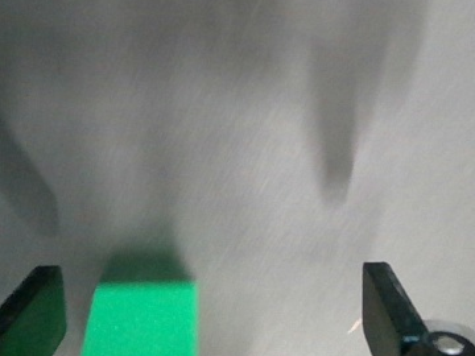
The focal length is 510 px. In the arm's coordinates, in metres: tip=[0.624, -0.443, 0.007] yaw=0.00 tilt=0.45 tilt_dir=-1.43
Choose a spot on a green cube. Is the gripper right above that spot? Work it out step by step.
Green cube: pixel (141, 336)
Going straight down, the gripper lands at: (214, 272)
Gap right in the picture ≈ -0.022 m
Gap up in the picture ≈ 0.004 m
Picture right, in the arm's axes = (cos(yaw), sin(yaw)) = (cos(0.00), sin(0.00)) = (1.000, 0.000)
Picture up, in the arm's axes = (-sin(yaw), cos(yaw)) = (0.000, 1.000)
Move = gap right × picture right + gap up × picture up = -0.022 × (1.000, 0.000) + 0.004 × (0.000, 1.000) = (-0.022, 0.004) m
New position = tip + move = (0.624, -0.443) + (-0.022, 0.004) = (0.602, -0.439) m
Distance to move = √((-0.022)² + 0.004²) = 0.022 m
Lined up (within 0.02 m)? 0.022 ≥ 0.02, so no
